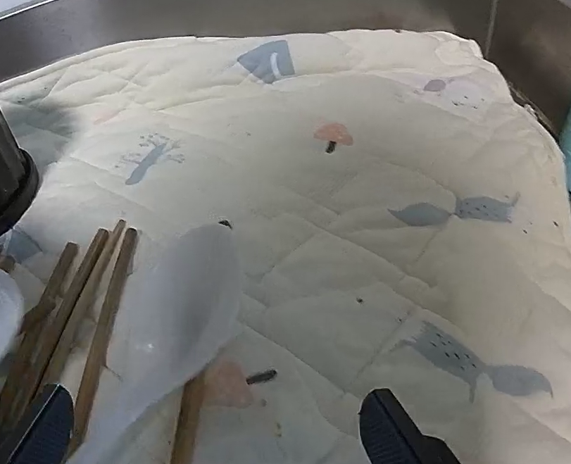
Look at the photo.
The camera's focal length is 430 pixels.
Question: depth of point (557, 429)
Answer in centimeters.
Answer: 17.6 centimeters

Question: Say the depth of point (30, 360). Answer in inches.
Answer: 7.8 inches

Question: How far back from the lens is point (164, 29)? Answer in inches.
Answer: 13.7 inches

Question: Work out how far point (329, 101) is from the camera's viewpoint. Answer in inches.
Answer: 13.5 inches

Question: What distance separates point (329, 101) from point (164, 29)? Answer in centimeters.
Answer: 16.0 centimeters

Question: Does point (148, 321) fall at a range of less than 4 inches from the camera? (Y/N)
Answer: N

